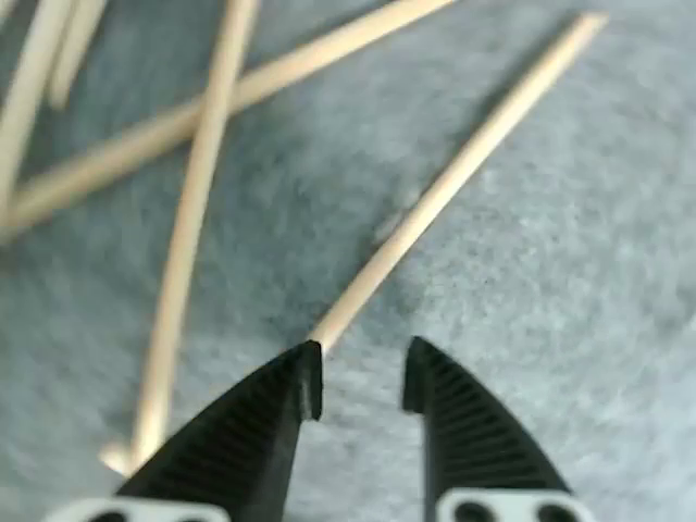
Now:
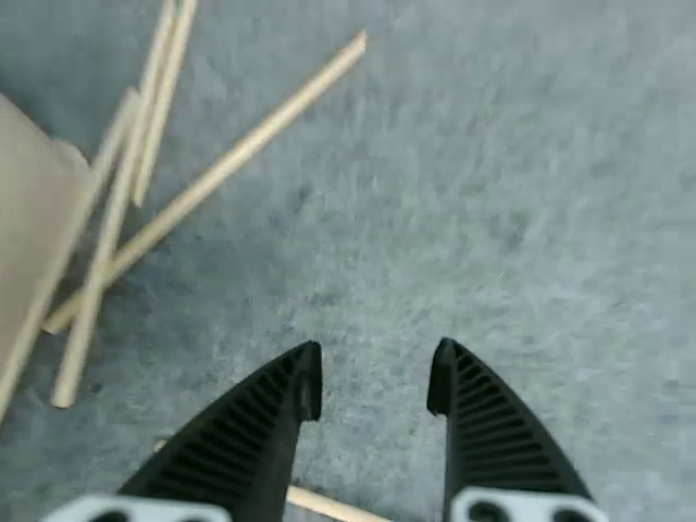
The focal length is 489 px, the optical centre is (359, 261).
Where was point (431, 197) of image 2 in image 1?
[568, 224]
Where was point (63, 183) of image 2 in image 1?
out of view
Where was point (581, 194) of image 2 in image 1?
out of view
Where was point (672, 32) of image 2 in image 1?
out of view
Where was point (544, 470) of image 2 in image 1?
on the gripper
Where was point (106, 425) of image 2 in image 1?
out of view
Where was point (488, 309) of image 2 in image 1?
[595, 423]
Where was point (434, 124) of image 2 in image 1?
[615, 94]
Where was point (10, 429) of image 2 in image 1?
out of view
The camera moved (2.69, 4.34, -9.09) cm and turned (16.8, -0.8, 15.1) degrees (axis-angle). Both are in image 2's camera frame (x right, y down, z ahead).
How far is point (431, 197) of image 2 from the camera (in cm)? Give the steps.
In image 1: (568, 224)
Lens distortion: small
Without the rotation = (568, 224) rotated by (-16.8, 0.8, -15.1) degrees = (579, 312)
Disparity in x = 579 − 431 = 148 px
Pixels from centre = 579 − 359 = 220 px
Depth = (focal length × move right − pixels from centre × move ahead) / disparity = (489 × 2.69 − 220 × (-9.09)) / 148 = (1315.41 − (-1999.8)) / 148 = 3315.21 / 148 = 22.4 cm
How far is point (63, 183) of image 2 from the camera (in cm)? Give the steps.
In image 1: out of view, so can't triangulate
Depth by eye ≈ 20.7 cm
